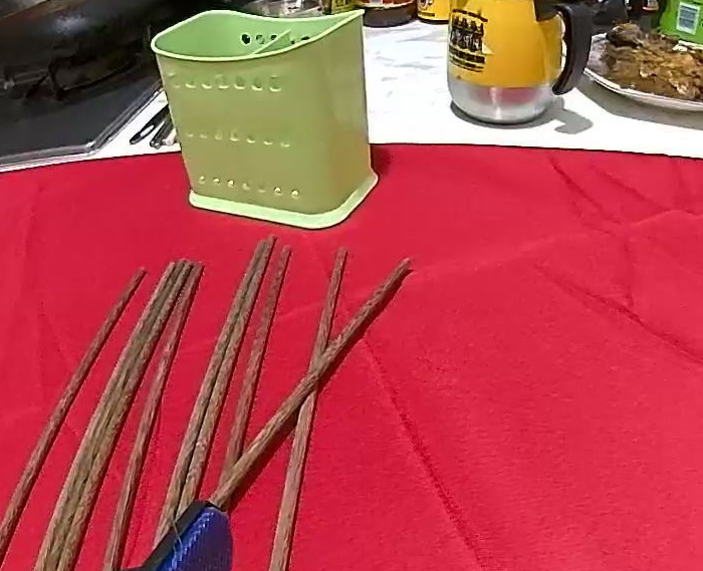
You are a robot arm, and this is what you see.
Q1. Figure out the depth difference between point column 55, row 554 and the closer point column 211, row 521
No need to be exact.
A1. Just about 6 inches.

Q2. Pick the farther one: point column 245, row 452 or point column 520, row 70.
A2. The farther one is point column 520, row 70.

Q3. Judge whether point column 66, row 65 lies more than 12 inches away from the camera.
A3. yes

